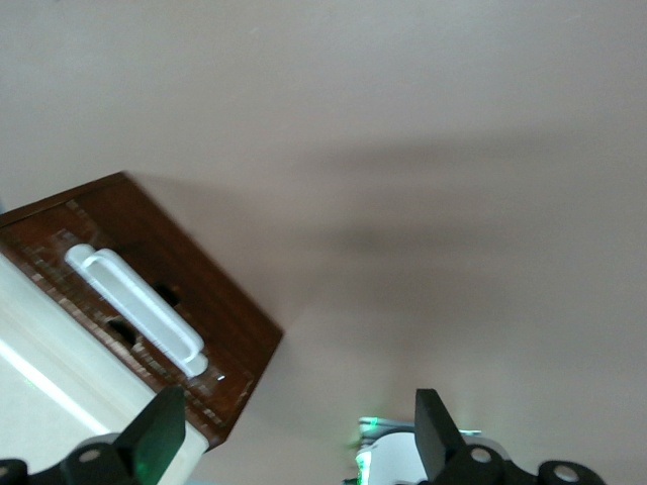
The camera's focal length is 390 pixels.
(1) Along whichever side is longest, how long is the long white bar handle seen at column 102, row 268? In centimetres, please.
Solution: 20.8 cm.
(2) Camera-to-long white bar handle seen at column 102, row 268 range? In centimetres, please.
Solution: 45.1 cm.
